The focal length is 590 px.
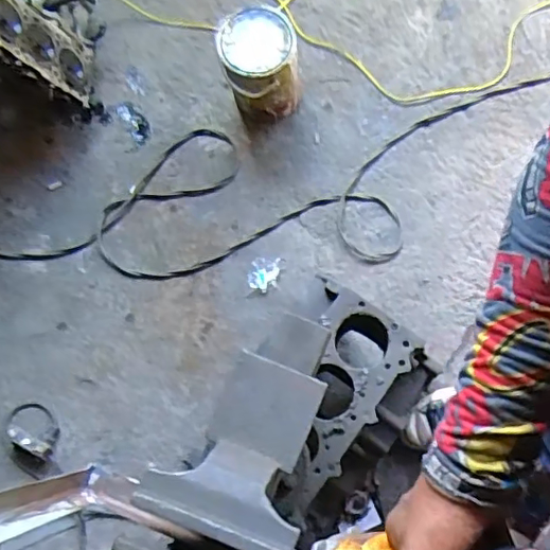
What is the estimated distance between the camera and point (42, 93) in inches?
61.42

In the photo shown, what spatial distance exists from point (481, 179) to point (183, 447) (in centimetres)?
92.0

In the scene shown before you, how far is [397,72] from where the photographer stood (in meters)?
1.48

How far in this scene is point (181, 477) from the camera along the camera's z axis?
0.73 meters

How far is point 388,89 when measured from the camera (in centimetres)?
146.8

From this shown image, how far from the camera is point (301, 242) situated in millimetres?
1379

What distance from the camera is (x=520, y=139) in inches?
55.30

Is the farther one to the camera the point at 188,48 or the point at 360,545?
the point at 188,48

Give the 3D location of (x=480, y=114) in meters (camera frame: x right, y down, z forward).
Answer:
(0.501, -0.386, 1.396)

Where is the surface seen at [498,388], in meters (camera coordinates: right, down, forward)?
(0.126, 0.064, 0.318)

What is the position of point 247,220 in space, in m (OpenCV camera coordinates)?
(-0.058, -0.127, 1.435)

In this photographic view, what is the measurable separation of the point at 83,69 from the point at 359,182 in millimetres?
734

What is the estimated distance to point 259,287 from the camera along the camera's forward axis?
53.17 inches

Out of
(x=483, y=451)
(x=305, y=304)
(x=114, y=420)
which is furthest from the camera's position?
(x=114, y=420)

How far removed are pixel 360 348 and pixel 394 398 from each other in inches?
9.50

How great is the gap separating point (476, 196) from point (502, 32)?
1.407ft

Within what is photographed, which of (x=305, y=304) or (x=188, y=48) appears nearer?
(x=305, y=304)

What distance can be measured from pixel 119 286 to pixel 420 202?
72.8cm

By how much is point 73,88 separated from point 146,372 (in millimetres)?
689

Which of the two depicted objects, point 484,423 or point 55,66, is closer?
point 484,423

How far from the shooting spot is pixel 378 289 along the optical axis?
4.374ft

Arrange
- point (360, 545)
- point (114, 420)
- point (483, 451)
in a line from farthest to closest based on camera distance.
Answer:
point (114, 420) > point (360, 545) > point (483, 451)

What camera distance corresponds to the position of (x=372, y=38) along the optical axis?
1.51 m
